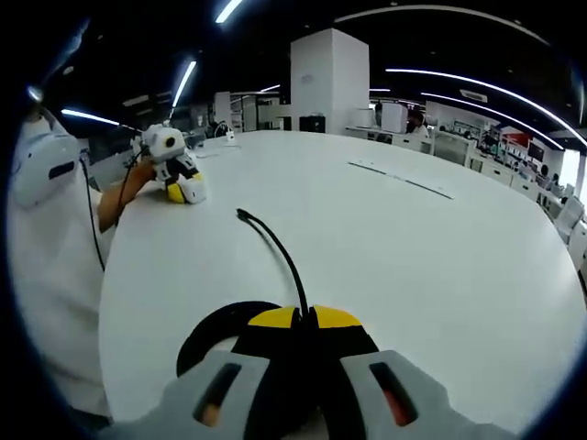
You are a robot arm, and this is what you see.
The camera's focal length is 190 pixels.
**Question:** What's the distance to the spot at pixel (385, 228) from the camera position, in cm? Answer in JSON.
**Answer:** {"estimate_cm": 22.8}

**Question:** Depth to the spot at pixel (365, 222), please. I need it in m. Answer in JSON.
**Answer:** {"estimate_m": 0.241}

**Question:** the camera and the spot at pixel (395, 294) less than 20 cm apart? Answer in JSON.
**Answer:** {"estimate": true}

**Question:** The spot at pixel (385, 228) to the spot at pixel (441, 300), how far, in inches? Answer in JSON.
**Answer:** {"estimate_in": 4.7}

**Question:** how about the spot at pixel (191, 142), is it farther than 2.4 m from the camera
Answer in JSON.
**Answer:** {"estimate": false}

